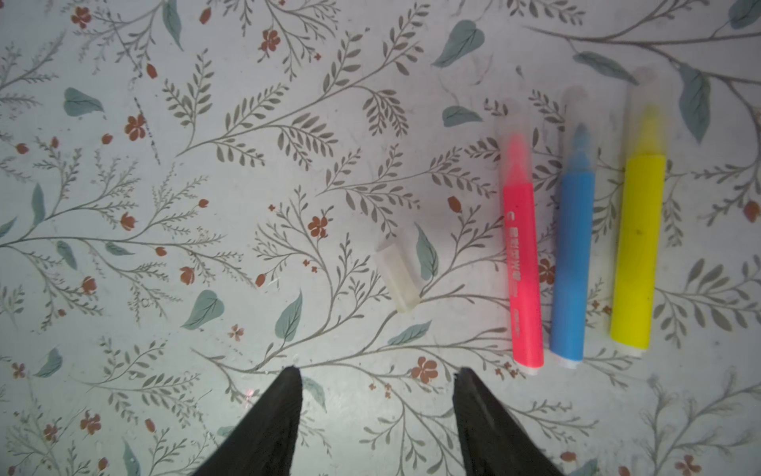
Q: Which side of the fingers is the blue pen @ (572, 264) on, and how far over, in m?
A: right 0.105 m
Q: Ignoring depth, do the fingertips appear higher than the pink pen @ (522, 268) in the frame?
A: no
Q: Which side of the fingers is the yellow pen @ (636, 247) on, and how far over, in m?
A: right 0.135 m
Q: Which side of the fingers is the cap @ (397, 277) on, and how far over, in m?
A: right 0.013 m
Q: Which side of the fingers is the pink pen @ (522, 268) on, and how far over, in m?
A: right 0.079 m
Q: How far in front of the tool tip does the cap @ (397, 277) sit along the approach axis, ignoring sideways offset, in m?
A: 0.067 m
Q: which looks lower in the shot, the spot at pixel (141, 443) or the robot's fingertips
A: the spot at pixel (141, 443)
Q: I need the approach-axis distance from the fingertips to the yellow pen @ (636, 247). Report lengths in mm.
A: 56 mm
